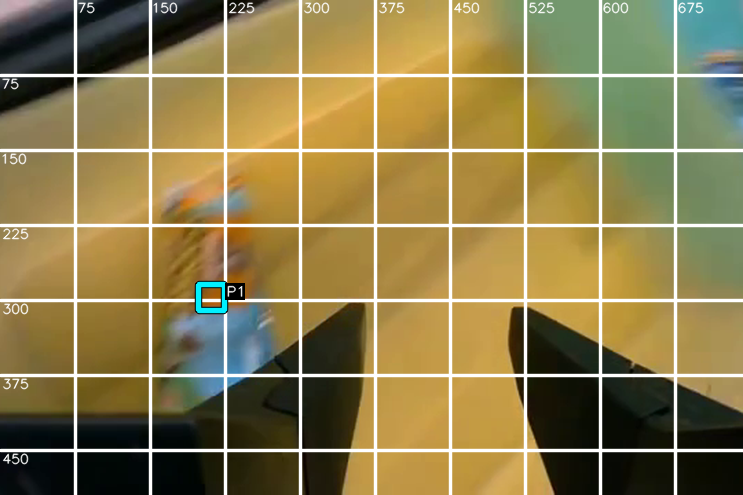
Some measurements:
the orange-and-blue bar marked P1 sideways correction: 8 centimetres left.
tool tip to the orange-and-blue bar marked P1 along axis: 4 centimetres.
